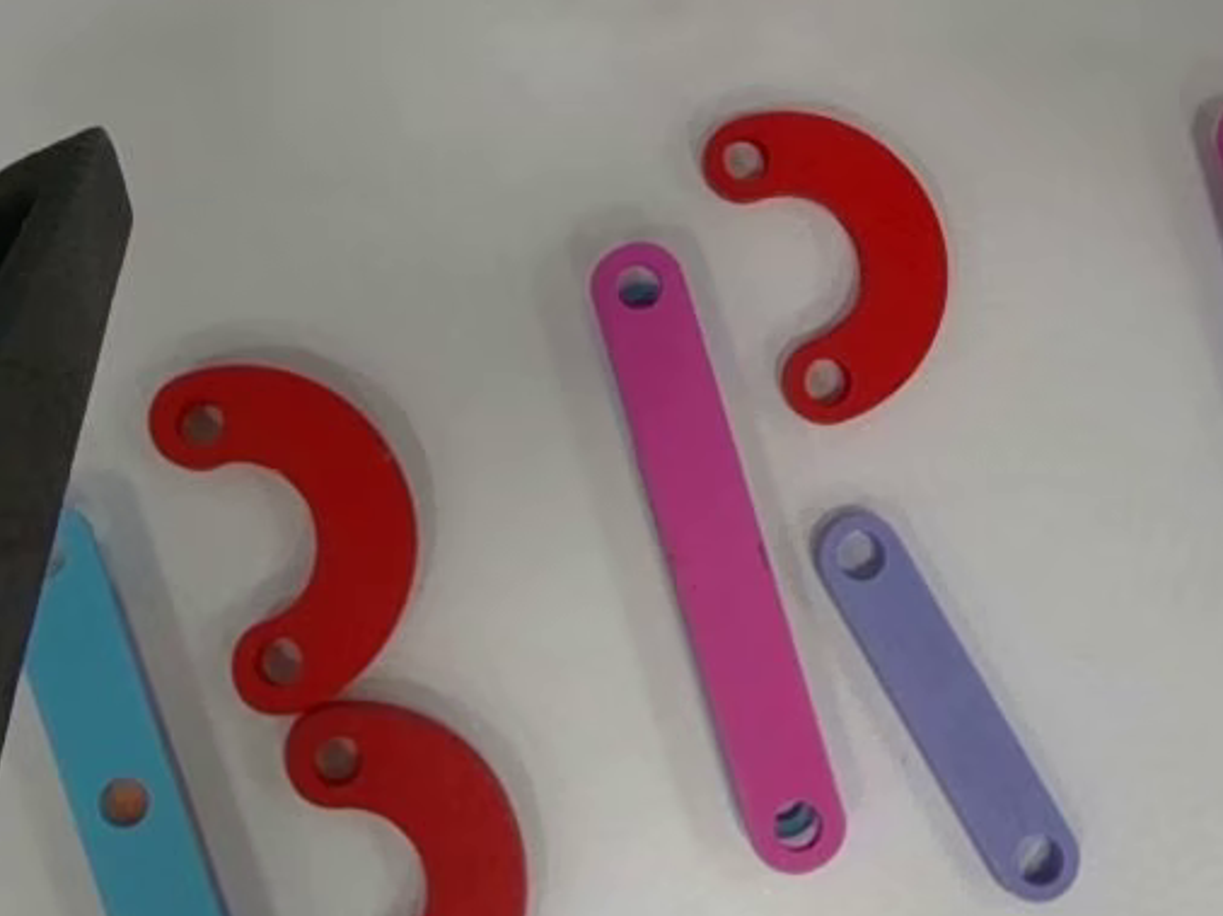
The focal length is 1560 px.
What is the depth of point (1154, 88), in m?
0.353
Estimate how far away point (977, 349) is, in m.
0.339
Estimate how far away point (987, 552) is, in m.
0.332
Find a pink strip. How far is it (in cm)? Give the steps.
Position in the image: (644, 300)
Opposite edges: (626, 248), (807, 869)
Size in the image = √((807 − 626)² + (869 − 248)²) = 647 px
True size ≈ 13.2 cm
Distance from the camera = focal length × true size ÷ size in the image = 1560 × 13.2 ÷ 647 = 31.8 cm
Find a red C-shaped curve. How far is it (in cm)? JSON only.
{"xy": [257, 416], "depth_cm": 31.9}
